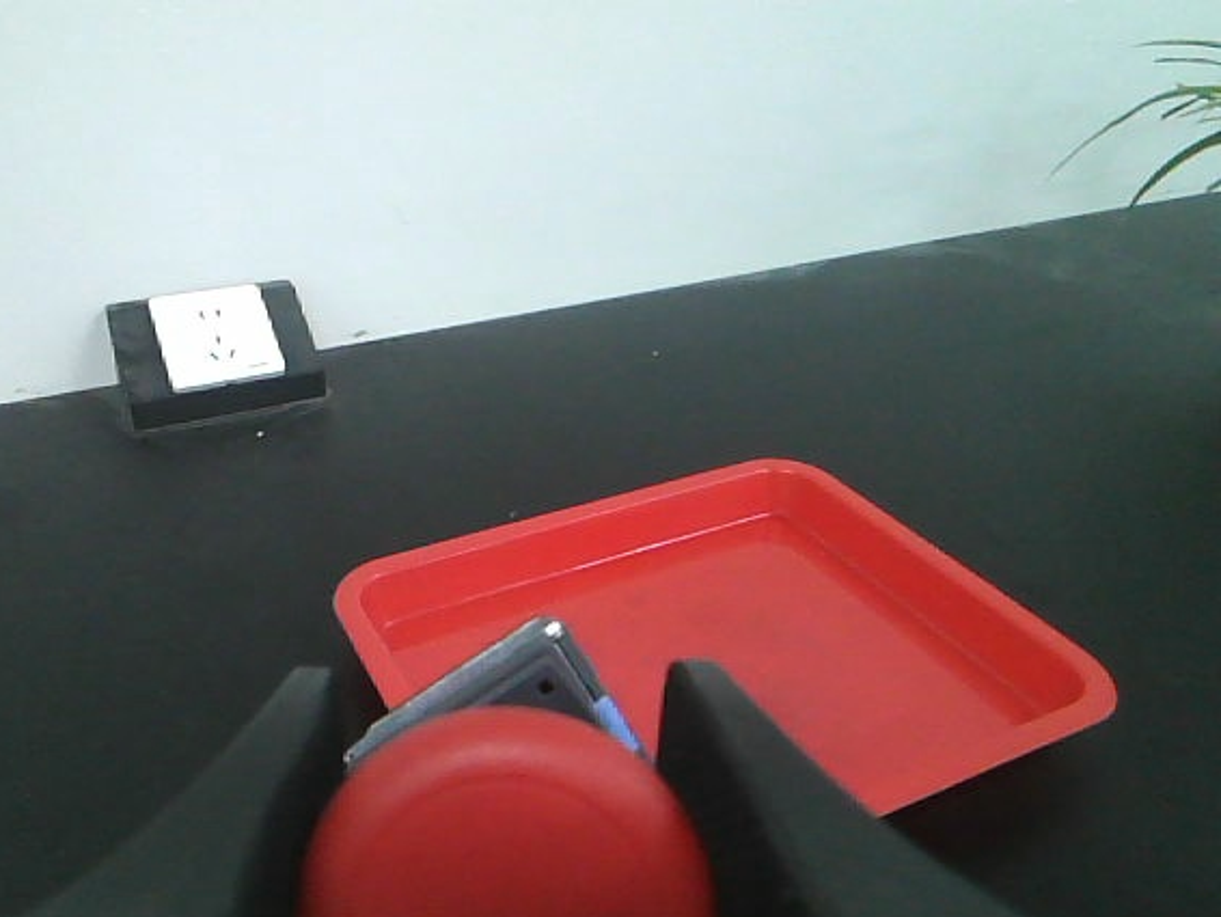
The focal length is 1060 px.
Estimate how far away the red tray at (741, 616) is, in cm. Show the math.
Physical size ≈ 35.7 cm
Edge pixels: (428, 548), (1117, 698)
Apparent size = √((1117 - 428)² + (698 - 548)²) = 705 px
Depth = focal length × physical size / apparent size = 1060 × 35.7 / 705 = 53.7 cm
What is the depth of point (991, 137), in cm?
114.6
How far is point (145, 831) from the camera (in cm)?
8.4
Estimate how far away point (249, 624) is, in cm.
60.4
